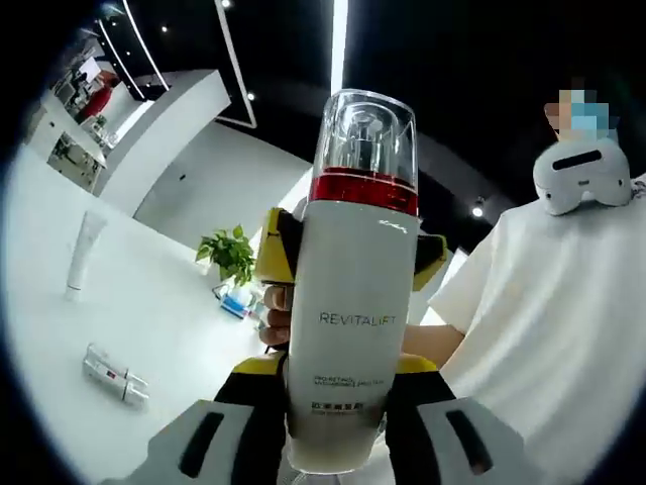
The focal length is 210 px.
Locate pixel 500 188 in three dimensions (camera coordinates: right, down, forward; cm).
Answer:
(190.7, -77.1, 179.4)

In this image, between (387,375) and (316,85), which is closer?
(387,375)

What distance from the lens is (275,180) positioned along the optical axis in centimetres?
277.3

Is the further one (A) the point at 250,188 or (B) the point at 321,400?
(A) the point at 250,188

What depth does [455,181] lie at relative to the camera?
7.032 ft

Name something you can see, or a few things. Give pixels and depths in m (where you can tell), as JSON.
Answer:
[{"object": "white table", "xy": [150, 314]}, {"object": "white shirt", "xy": [545, 332]}, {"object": "potted plant", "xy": [230, 253], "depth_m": 1.050}, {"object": "small flat pack", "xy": [113, 372]}, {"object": "white pump bottle", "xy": [350, 304], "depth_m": 0.063}, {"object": "white tube", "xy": [82, 248]}]

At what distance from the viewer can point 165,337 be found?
1.201ft

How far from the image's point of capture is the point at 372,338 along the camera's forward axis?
6.6cm

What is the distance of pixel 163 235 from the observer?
1100mm

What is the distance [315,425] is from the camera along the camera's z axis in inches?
2.62

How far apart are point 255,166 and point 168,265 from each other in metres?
2.446

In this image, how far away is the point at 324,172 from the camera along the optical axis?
0.220 feet

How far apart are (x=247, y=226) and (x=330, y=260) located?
2798 mm

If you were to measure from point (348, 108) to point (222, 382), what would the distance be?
1.810 ft

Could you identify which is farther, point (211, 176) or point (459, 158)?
point (211, 176)

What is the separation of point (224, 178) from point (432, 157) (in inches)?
110.01

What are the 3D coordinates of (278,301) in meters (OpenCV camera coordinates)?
(-0.043, 0.035, 0.158)

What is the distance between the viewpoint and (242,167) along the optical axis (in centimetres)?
275.8
